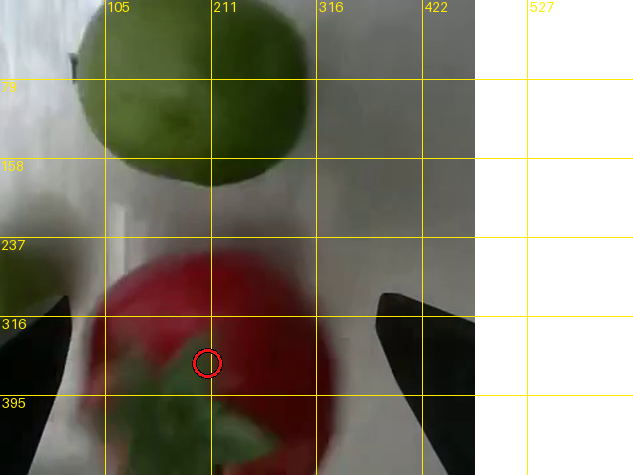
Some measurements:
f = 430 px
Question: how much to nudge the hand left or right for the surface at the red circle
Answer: Left 5 mm

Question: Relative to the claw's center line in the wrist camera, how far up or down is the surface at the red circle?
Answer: Down 3 mm

